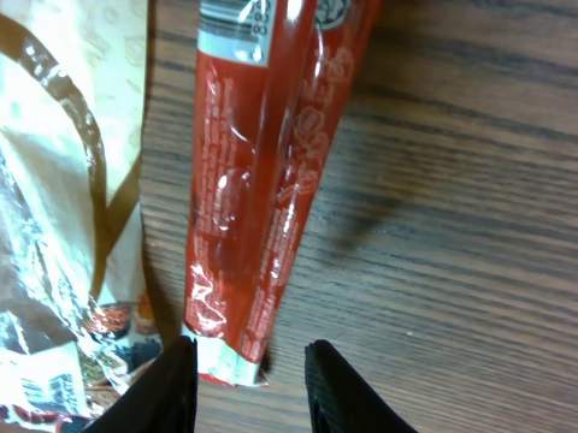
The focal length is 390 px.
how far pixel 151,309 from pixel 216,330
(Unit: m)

~0.022 metres

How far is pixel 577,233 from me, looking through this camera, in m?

~0.089 metres

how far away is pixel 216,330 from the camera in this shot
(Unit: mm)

~116 millimetres

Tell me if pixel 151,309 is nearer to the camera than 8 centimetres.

nope

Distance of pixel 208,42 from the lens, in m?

~0.069 metres

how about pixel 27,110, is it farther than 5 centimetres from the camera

yep

